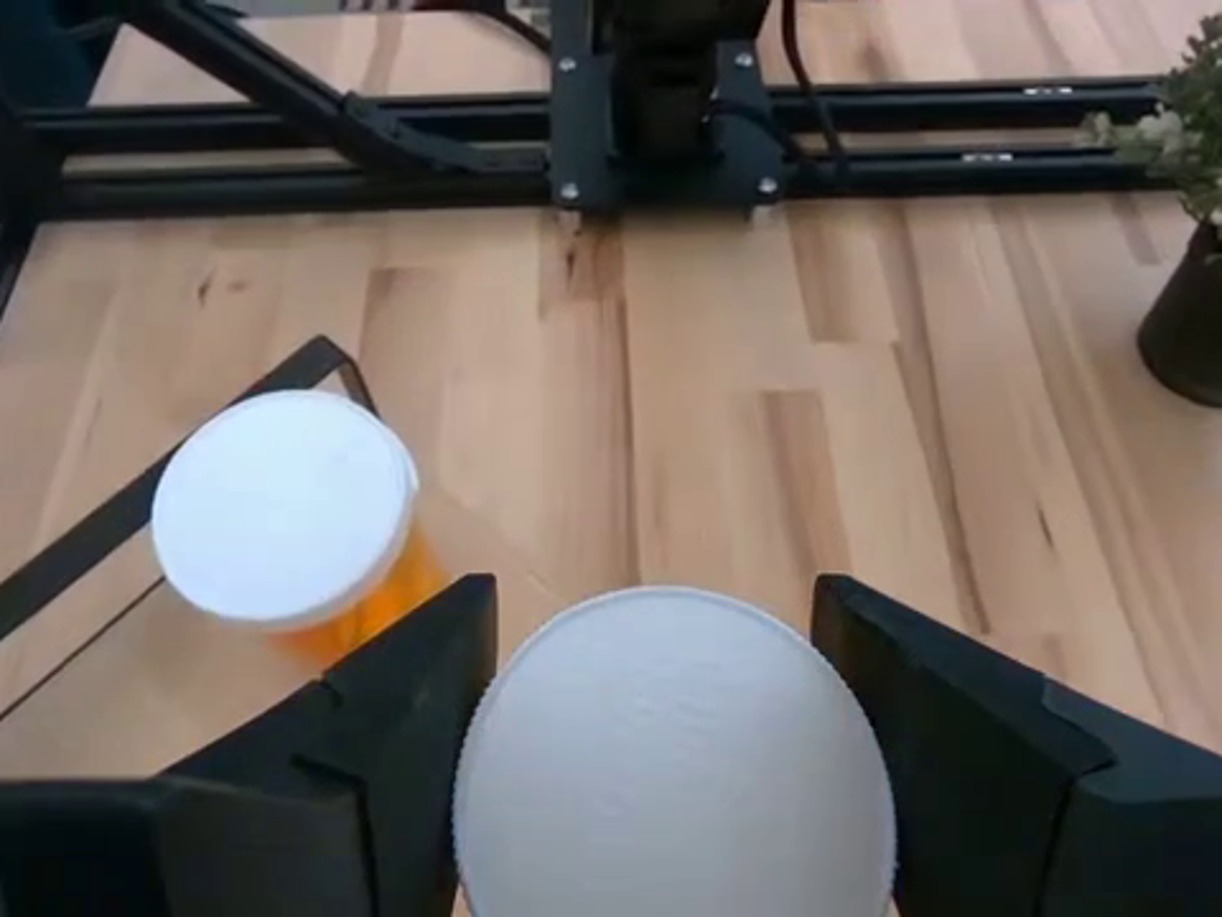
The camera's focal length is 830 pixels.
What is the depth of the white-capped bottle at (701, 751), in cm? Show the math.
Actual span ~ 4.1 cm
Opposite edges: (464, 751), (879, 751)
Span in pixels = 879 - 464 = 415 px
Distance = focal length * actual span / span in pixels = 830 * 4.1 / 415 = 8.2 cm
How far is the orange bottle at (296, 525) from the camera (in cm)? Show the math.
Actual span ~ 4.3 cm
Opposite edges: (192, 600), (405, 448)
Span in pixels = sqrt((405 - 192)**2 + (600 - 448)**2) = 262 px
Distance = focal length * actual span / span in pixels = 830 * 4.3 / 262 = 13.6 cm
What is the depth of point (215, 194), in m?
0.464
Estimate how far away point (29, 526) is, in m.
0.380
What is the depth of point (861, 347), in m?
0.420
